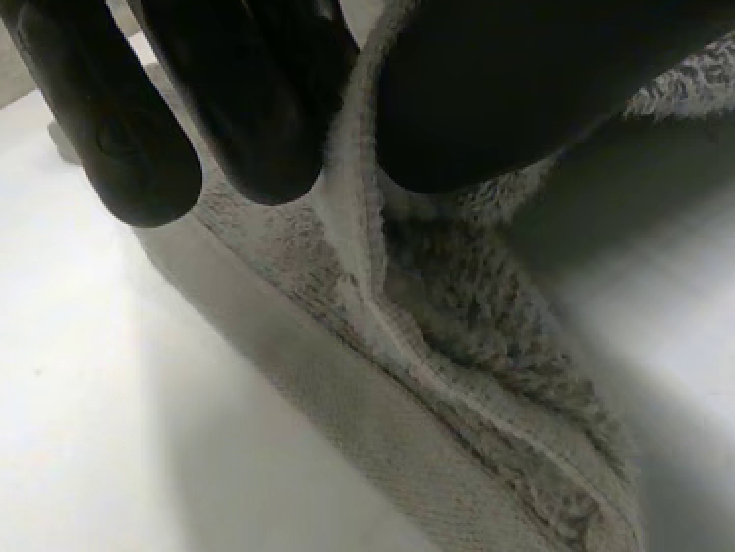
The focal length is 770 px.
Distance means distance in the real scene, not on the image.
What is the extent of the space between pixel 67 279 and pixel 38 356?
4.3 centimetres

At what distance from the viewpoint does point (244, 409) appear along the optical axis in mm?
184

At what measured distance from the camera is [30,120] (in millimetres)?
538

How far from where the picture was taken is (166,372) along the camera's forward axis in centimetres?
21.0

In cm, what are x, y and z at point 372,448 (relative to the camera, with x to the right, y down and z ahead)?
(0.1, 3.4, 15.6)

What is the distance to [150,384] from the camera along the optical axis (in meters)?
0.209

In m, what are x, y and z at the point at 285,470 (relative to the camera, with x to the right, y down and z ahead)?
(-0.017, 0.040, 0.163)

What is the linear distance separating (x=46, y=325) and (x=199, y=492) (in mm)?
123

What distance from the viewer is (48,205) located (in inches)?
14.15

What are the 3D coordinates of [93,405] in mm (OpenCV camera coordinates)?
(-75, 35, 212)

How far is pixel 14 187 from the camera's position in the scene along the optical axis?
403mm

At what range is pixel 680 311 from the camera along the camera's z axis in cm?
15.3

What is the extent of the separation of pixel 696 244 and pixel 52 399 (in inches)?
6.97

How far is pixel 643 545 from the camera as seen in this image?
0.121 metres

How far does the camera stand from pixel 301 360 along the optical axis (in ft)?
0.600
